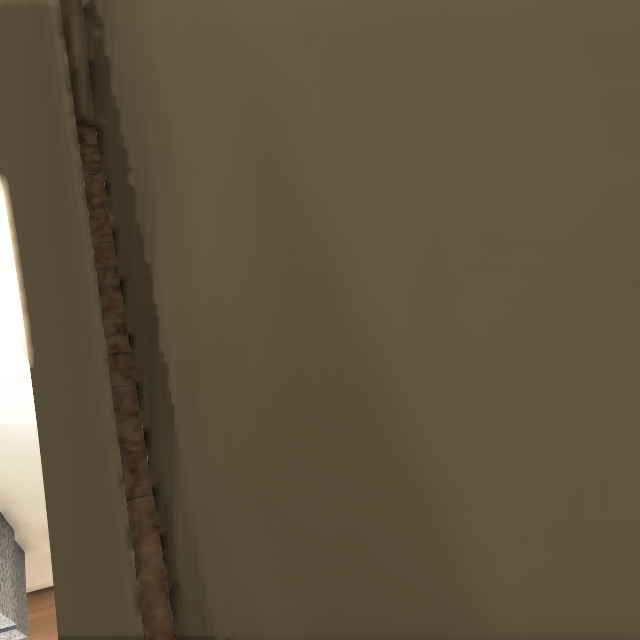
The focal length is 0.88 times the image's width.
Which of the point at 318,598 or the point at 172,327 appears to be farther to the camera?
the point at 172,327

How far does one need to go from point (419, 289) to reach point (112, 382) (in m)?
1.951

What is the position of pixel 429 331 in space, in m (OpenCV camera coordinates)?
(0.028, 0.003, 0.147)

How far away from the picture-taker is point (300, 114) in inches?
8.36

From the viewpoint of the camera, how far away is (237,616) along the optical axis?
0.503m

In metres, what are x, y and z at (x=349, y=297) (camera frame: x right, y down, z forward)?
(0.010, -0.008, 0.191)

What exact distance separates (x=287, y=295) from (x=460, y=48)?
148 millimetres

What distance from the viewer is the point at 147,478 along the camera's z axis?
1.791 meters

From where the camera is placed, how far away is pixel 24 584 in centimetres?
119.9

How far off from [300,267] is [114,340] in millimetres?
1944

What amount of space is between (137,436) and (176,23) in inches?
64.23

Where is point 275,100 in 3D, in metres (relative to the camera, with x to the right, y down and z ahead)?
(-0.018, -0.091, 0.237)

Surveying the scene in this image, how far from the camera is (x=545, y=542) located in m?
0.116

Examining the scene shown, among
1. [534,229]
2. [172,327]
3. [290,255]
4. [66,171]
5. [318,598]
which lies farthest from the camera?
[172,327]

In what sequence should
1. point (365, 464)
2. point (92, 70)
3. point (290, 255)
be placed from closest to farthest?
point (365, 464)
point (290, 255)
point (92, 70)

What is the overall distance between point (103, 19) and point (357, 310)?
1260 mm

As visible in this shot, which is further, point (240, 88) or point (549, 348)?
point (240, 88)

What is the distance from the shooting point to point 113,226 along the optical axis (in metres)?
2.092

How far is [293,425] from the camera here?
0.888 ft

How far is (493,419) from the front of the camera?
0.127m

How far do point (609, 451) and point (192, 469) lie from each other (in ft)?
2.110

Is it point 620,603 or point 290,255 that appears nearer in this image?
point 620,603

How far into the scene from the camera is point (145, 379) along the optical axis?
54.56 inches
